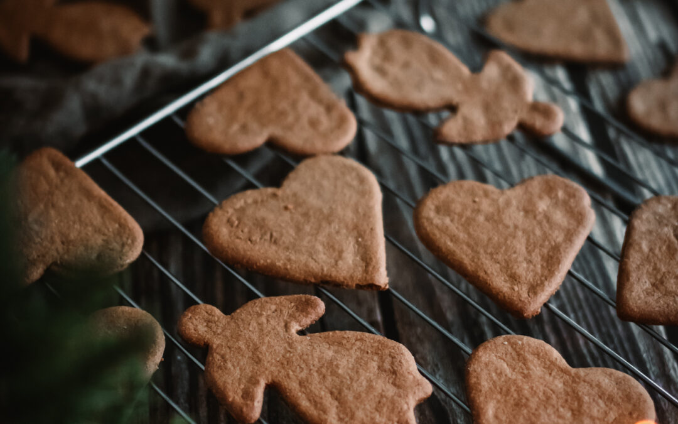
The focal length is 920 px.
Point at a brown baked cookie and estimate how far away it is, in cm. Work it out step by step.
Location: (450, 86)
Endpoints: (346, 54), (562, 124)
Size in pixels = sqrt((562 - 346)^2 + (124 - 54)^2) = 227 px
Real size ≈ 8.2 cm
Distance = focal length * real size / size in pixels = 920 * 8.2 / 227 = 33.2 cm
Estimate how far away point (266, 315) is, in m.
0.27
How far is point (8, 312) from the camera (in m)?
0.19
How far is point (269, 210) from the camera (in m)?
0.30
